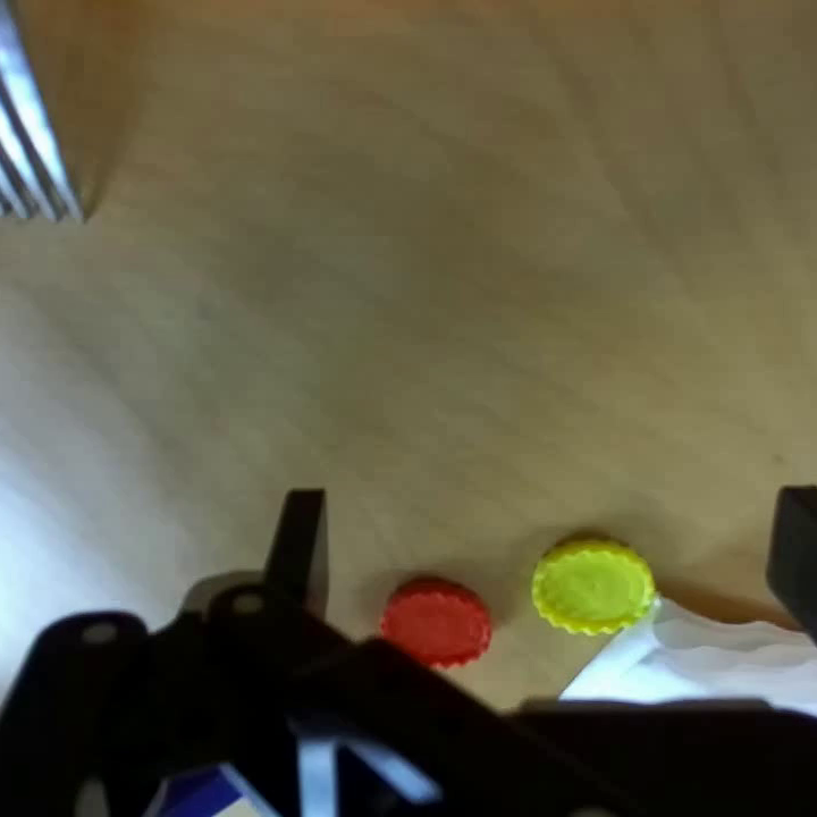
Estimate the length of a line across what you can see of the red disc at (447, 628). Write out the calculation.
Actual size ≈ 3.3 cm
Endpoints: (393, 592), (484, 652)
Size in pixels = sqrt((484 - 393)^2 + (652 - 592)^2) = 109 px
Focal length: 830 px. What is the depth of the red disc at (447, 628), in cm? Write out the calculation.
Depth = focal length * actual size / size in pixels = 830 * 3.3 / 109 = 25.1 cm
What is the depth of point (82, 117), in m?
0.169
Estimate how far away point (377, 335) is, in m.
0.190
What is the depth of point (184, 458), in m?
0.220
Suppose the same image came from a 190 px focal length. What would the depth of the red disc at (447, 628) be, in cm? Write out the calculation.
Depth = focal length * actual size / size in pixels = 190 * 3.3 / 109 = 5.8 cm
